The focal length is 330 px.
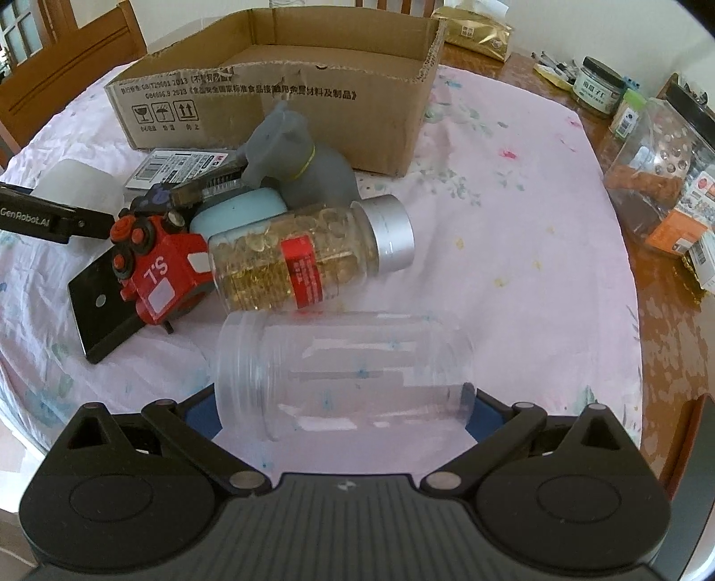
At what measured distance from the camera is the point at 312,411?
0.363ft

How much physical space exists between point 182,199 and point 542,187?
0.848 feet

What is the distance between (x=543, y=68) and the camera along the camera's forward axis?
36.7 centimetres

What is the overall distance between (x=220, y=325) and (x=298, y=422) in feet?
0.257

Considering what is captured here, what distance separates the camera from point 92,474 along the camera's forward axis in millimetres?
45

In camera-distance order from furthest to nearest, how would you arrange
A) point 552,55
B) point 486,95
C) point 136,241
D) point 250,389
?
point 552,55, point 486,95, point 136,241, point 250,389

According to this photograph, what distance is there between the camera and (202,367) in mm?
153

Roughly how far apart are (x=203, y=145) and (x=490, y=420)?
0.851 feet

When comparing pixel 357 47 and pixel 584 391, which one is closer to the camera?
pixel 584 391

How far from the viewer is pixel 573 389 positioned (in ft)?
0.490

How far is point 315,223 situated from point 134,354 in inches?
4.76

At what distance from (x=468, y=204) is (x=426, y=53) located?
0.826 feet

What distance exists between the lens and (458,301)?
0.173 m

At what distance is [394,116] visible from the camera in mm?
168

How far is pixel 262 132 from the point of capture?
15.4cm

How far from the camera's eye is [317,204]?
0.513 feet

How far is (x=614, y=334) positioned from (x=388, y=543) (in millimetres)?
210

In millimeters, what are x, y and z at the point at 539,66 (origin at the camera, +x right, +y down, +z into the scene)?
(317, -395, 370)

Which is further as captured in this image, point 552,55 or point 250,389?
point 552,55

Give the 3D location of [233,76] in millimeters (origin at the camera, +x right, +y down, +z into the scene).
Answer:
(-71, -144, 162)

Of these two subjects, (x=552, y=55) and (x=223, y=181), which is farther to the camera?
(x=552, y=55)

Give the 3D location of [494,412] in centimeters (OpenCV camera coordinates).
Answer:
(4.8, 3.5, 9.7)

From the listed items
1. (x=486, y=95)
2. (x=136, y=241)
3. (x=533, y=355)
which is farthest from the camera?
(x=486, y=95)
